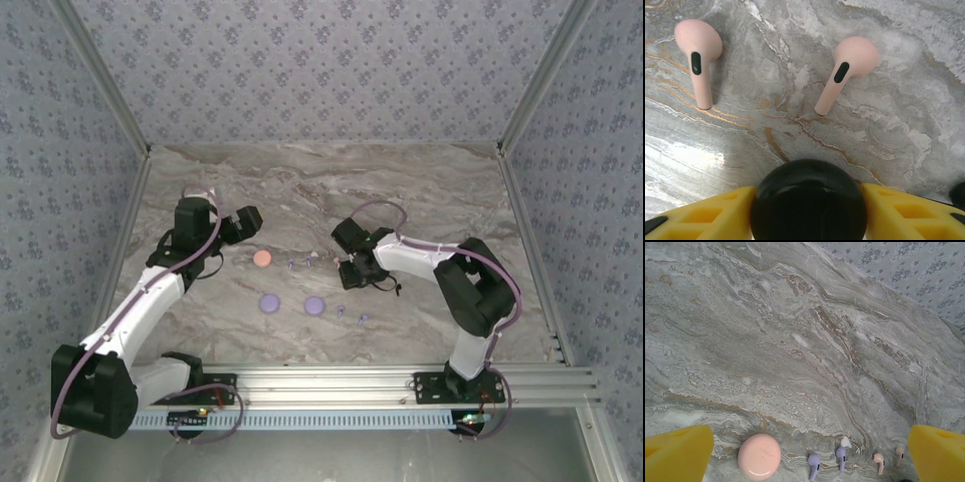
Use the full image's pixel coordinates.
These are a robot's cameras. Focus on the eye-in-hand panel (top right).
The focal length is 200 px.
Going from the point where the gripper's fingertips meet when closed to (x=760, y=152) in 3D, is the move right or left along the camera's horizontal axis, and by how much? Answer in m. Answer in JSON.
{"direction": "left", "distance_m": 0.022}

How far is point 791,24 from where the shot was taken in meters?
0.076

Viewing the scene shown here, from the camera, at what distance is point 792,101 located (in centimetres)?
8.4

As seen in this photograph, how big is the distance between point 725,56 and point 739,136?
3.5cm

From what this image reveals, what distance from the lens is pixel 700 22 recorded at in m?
0.070

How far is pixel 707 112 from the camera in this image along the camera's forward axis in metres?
0.085

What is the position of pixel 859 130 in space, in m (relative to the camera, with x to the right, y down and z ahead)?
(0.024, 0.005, 0.087)

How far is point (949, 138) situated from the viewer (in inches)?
3.47

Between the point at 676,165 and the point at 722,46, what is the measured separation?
59mm

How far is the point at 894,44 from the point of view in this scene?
3.09 inches

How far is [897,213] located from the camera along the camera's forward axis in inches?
2.50

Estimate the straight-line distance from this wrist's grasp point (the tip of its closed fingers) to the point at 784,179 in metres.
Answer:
0.024

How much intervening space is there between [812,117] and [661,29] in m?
0.070

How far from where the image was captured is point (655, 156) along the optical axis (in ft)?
0.294

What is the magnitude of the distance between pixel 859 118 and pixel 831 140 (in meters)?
0.016

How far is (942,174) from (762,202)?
0.276ft

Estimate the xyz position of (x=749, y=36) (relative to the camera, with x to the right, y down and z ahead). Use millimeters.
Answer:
(-22, -34, 77)

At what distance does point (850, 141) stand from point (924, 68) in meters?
0.043

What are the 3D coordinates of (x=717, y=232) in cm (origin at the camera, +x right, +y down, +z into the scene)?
(-2.6, 3.3, 5.6)

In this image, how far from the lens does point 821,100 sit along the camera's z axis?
0.078 metres

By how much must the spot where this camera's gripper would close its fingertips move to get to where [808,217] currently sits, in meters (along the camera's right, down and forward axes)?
(0.000, 0.001, -0.022)
